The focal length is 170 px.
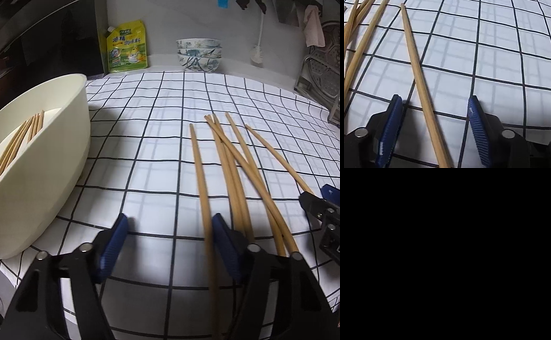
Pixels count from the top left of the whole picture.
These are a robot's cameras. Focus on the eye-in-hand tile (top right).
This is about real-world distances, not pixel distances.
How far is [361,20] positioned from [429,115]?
135 millimetres

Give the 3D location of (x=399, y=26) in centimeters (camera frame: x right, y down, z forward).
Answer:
(-5.1, -6.0, 16.8)

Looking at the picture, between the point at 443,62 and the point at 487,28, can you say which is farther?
the point at 487,28

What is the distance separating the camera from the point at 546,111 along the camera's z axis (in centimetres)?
13.0

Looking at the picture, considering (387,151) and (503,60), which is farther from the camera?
(503,60)

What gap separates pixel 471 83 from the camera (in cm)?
14.0

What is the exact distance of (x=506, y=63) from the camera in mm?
153

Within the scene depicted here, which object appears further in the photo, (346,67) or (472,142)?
(346,67)

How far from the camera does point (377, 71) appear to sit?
13.9cm

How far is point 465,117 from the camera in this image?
12.5cm

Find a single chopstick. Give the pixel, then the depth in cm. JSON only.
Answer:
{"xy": [422, 83], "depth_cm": 13.3}

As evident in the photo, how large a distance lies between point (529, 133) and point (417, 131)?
86mm

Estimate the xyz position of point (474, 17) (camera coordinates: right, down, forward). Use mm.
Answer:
(32, -74, 183)

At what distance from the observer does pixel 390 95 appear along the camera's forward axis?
0.130m

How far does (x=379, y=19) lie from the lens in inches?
6.78

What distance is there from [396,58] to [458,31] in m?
0.069

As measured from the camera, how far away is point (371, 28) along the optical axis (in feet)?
0.527

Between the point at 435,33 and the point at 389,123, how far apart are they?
0.108 metres
